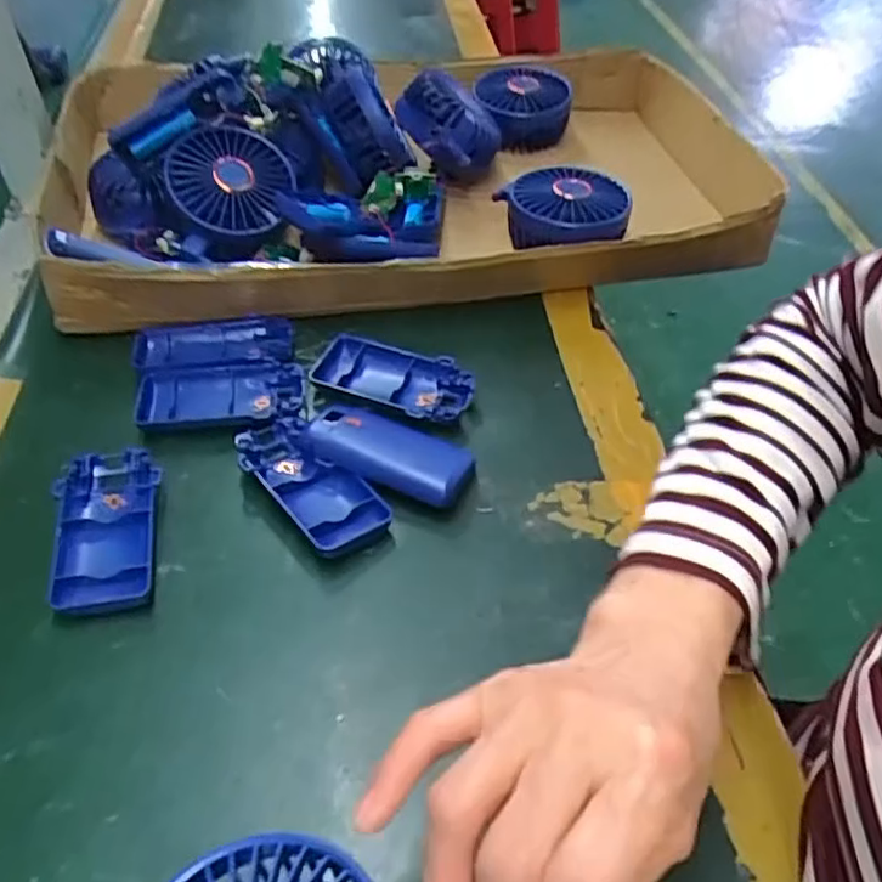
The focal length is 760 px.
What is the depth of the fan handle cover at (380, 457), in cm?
41.6
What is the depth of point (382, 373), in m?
0.455
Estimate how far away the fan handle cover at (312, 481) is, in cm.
40.2
